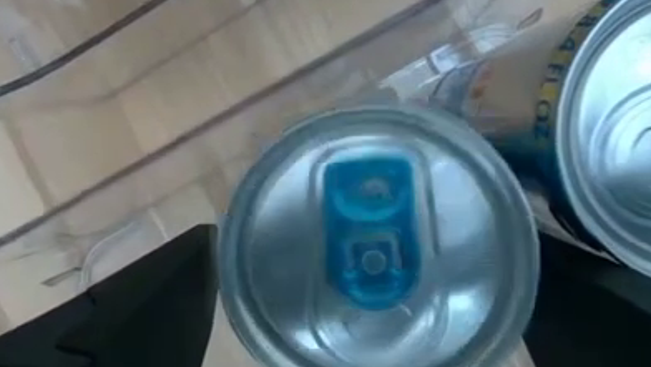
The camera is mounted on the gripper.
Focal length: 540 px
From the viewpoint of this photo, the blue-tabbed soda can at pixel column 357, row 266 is 9 centimeters away.
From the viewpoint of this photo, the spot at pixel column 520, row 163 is 10 centimeters away.
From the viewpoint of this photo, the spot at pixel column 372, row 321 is 9 centimeters away.
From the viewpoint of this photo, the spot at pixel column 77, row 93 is 23 centimeters away.
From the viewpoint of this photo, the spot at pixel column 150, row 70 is 22 centimeters away.
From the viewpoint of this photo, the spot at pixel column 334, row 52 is 22 centimeters away.
